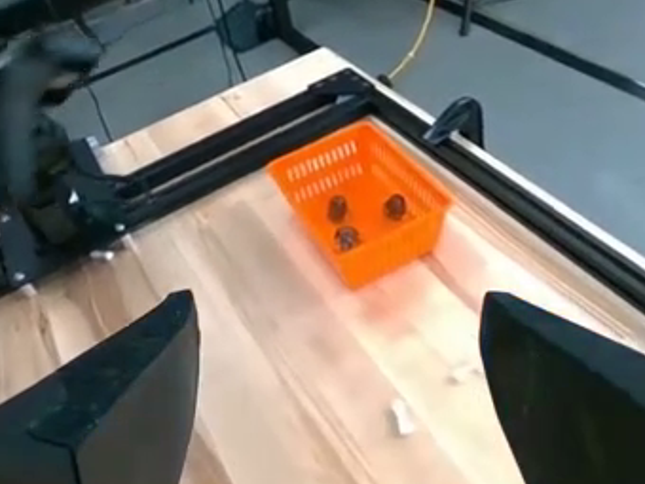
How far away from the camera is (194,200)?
656 mm

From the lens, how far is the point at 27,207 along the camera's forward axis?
57.5 centimetres

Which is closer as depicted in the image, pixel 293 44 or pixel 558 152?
pixel 558 152

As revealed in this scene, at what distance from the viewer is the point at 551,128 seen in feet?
6.478

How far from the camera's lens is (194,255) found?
1.957ft

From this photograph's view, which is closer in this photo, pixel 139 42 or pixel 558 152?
pixel 558 152

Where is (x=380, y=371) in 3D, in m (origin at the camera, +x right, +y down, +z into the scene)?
(0.043, 0.097, 0.472)

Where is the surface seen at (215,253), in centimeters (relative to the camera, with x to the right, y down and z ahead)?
(-10.4, 1.1, 59.4)

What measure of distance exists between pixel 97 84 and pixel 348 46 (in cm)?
114.4

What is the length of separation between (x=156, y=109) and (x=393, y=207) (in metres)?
2.090

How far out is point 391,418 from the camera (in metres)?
0.443

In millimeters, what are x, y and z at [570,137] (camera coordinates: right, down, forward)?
(766, -325, 1929)

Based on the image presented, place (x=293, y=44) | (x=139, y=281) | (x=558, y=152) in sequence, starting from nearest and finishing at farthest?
1. (x=139, y=281)
2. (x=558, y=152)
3. (x=293, y=44)

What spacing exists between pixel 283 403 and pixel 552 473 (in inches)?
15.56

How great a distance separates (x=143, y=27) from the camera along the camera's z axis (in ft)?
10.064

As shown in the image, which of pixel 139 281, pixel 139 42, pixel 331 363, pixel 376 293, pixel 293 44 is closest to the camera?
pixel 331 363

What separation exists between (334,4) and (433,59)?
0.732 m

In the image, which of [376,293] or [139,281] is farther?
[139,281]

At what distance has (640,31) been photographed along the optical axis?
89.84 inches

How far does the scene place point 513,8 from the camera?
2562 millimetres

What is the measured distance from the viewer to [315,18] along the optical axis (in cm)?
279.6

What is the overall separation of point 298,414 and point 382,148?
0.267 m

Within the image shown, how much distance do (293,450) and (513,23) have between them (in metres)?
2.413
